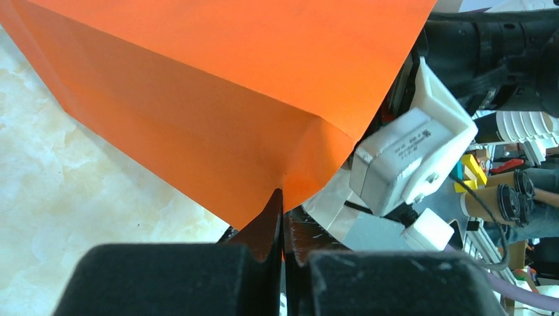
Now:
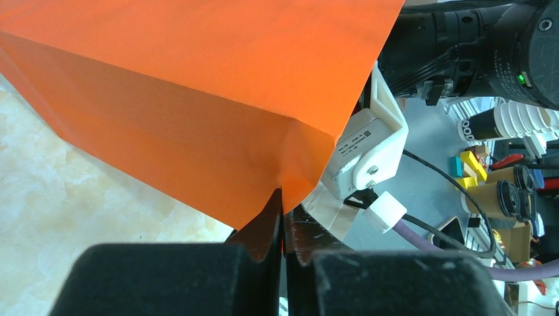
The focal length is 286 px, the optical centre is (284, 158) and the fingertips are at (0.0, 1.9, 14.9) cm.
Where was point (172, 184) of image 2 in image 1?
[174, 173]
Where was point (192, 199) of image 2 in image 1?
[193, 191]
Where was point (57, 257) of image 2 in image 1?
[52, 241]
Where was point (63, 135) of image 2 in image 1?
[71, 112]
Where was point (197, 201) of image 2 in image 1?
[197, 193]
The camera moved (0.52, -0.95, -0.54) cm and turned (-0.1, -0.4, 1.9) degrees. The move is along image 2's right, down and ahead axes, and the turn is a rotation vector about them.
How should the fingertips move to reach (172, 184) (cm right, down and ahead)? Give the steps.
In image 1: (174, 173)
Lens distortion: small
Without the rotation = (174, 173) rotated by (0.1, 0.4, -1.9) degrees = (177, 176)
Parallax in y = 176 − 184 = -8 px, too small to triangulate
Estimated depth ≈ 18.5 cm
Right of the camera = (x − centre x) × depth / focal length = (172 − 284) × 18.5 / 286 = -7.2 cm
Down from the camera = (y − centre y) × depth / focal length = (184 − 158) × 18.5 / 286 = 1.7 cm
From the fingertips = (right, down, depth) − fingertips = (-7.2, 1.7, 18.5) − (0.0, 1.9, 14.9) = (-7.2, -0.2, 3.6) cm
Would closing now pinch that exact spot? no
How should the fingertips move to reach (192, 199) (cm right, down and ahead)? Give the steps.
In image 1: (193, 191)
Lens distortion: small
Without the rotation = (193, 191) rotated by (0.1, 0.4, -1.9) degrees = (196, 193)
Parallax in y = 193 − 199 = -6 px, too small to triangulate
Estimated depth ≈ 18.4 cm
Right of the camera = (x − centre x) × depth / focal length = (192 − 284) × 18.4 / 286 = -5.9 cm
Down from the camera = (y − centre y) × depth / focal length = (199 − 158) × 18.4 / 286 = 2.6 cm
From the fingertips = (right, down, depth) − fingertips = (-5.9, 2.6, 18.4) − (0.0, 1.9, 14.9) = (-5.9, 0.7, 3.5) cm
Would closing now pinch that exact spot? no
